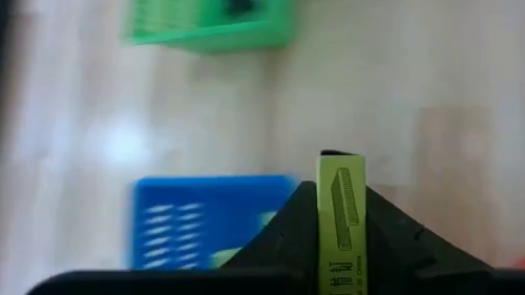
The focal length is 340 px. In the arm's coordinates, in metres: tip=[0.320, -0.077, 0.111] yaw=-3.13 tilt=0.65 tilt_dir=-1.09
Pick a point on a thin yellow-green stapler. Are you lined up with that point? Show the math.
Thin yellow-green stapler: pixel (341, 232)
Going straight down, the gripper lands at: (386, 207)
Offset right in the image ~ 0.008 m (as if seen from straight overhead; perspective puts the point's pixel left of the landing spot)
Offset up in the image ~ -0.009 m
Image right, in the arm's axes = (cos(yaw), sin(yaw)) = (cos(-3.13), sin(-3.13)) = (-1.000, -0.012)
Image up, in the arm's axes = (-sin(yaw), cos(yaw)) = (0.012, -1.000)
Move = offset right * image right + offset up * image up = 0.008 * (-1.000, -0.012) + (-0.009) * (0.012, -1.000) = (-0.008, 0.009) m
Target = tip + move = (0.320, -0.077) + (-0.008, 0.009) = (0.312, -0.068) m
Distance to move = sqrt((-0.008)**2 + 0.009**2) = 0.012 m
Lined up (within 0.02 m)? 0.012 < 0.02, so yes
